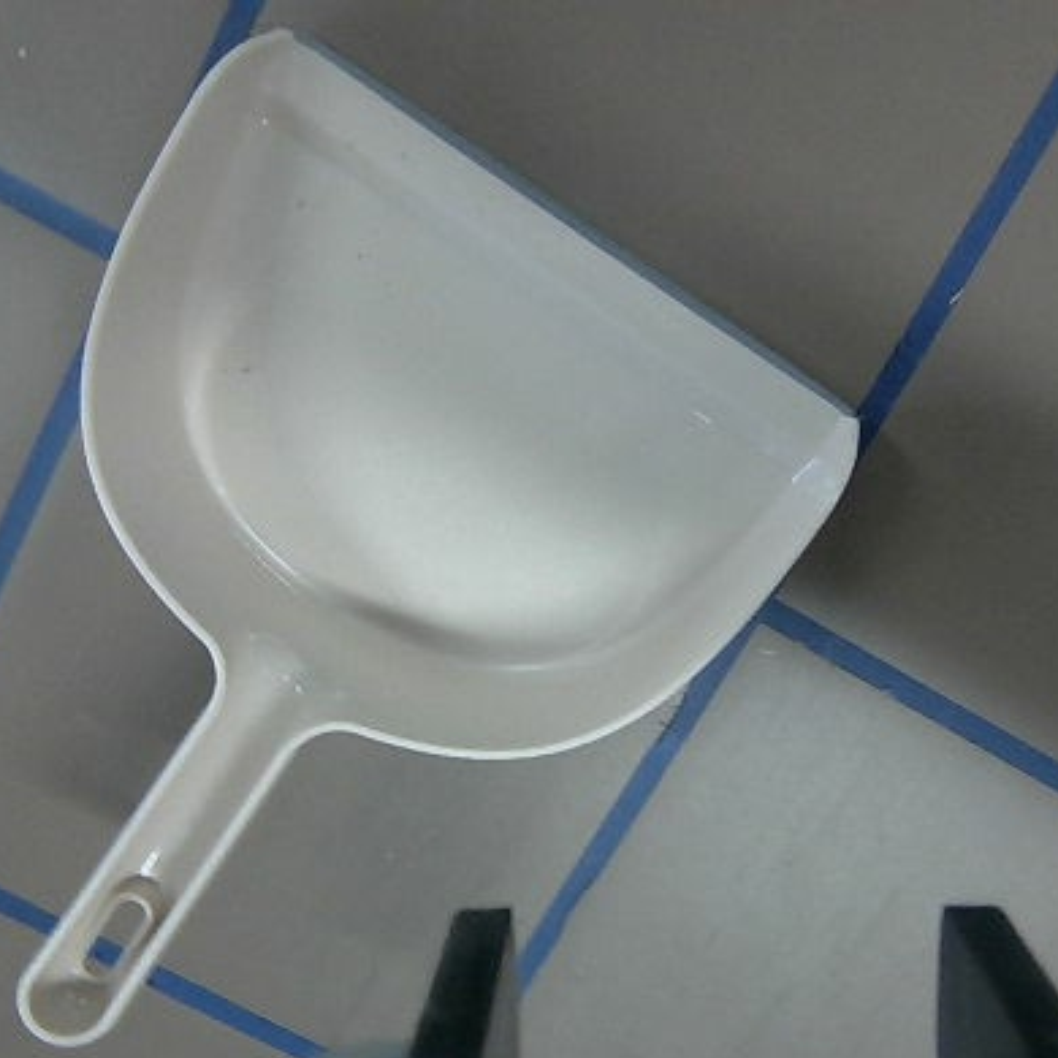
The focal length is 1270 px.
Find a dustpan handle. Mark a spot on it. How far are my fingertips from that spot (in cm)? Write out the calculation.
Where the fingertips would meet: at (733, 956), depth ≈ 15.9 cm
Dustpan handle: at (80, 988), depth ≈ 38.5 cm
Forward = object depth - fingertip depth = 38.5 - 15.9 = 22.6 cm
Right of the fingertips ≈ -18.2 cm
Down from the fingertips ≈ 6.5 cm
Total distance = sqrt(forward^2 + right^2 + down^2) = sqrt(22.6^2 + (-18.2)^2 + 6.5^2) = 29.7 cm
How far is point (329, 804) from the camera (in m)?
0.46
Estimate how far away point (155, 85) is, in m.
0.40
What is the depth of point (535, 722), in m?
0.41
